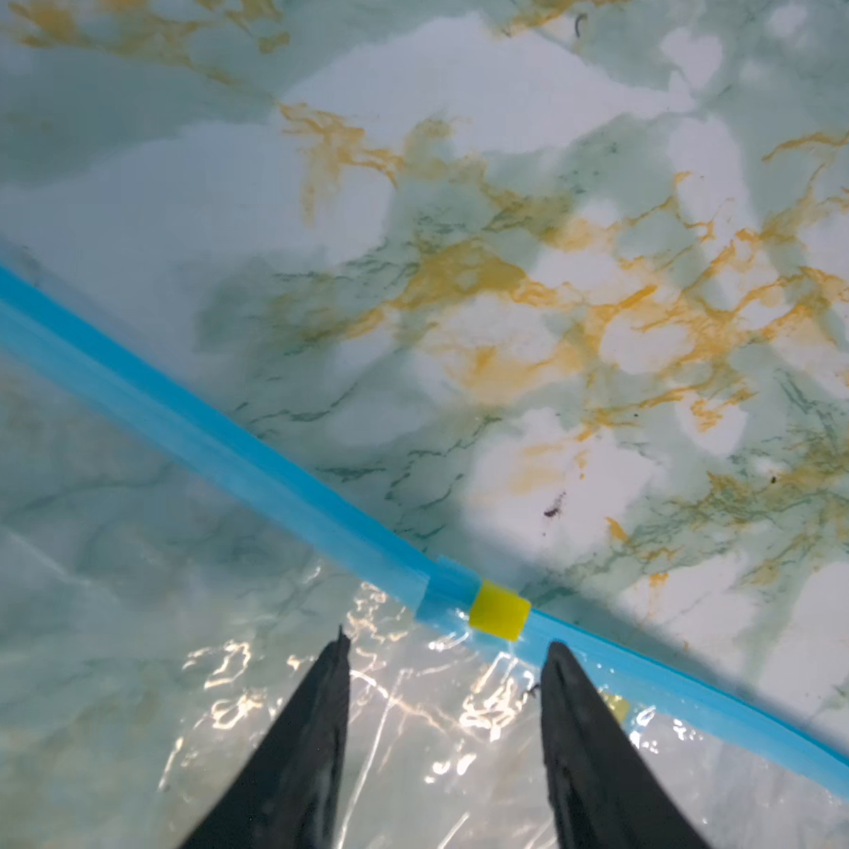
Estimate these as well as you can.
From fingertips to the yellow slider at (499, 610), what's the distance in millimetres?

32

